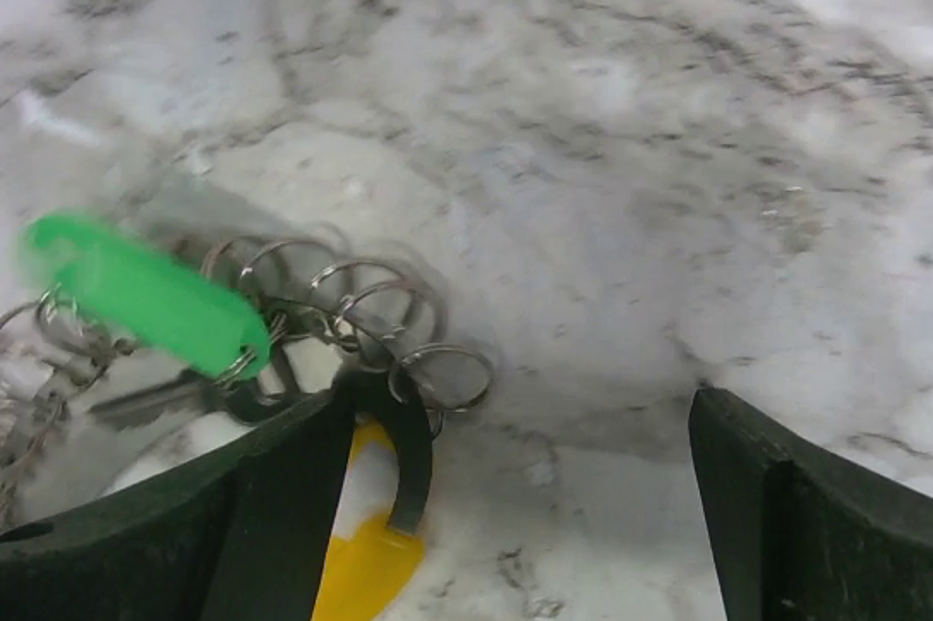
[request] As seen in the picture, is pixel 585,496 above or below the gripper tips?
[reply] Below.
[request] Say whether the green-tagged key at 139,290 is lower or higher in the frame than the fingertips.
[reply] Higher.
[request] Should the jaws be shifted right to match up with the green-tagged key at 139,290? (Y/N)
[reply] N.
